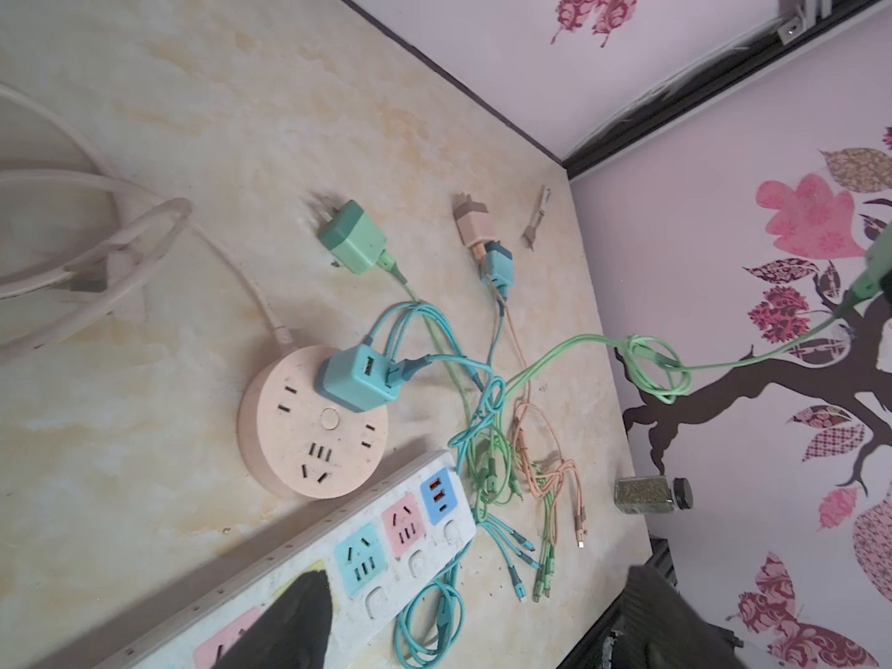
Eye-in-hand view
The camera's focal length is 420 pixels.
gripper has to go left to reach the power strip at (387,541)?
A. No
B. Yes
-> B
How far is the power strip at (387,541) beyond where the jaws currently end, along the gripper axis?
A. 0.221 metres
B. 0.156 metres
-> B
